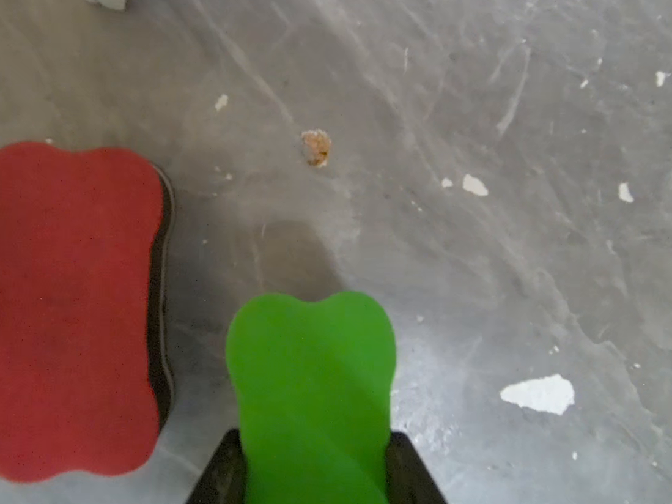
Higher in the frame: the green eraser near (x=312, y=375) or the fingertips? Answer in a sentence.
In the frame, the green eraser near (x=312, y=375) appears higher than the fingertips.

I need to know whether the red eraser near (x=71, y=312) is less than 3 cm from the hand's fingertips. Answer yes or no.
no

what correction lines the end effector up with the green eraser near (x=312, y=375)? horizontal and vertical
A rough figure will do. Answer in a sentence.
The gripper is lined up with the green eraser near (x=312, y=375) once it moves 0 cm right and 2 cm up.

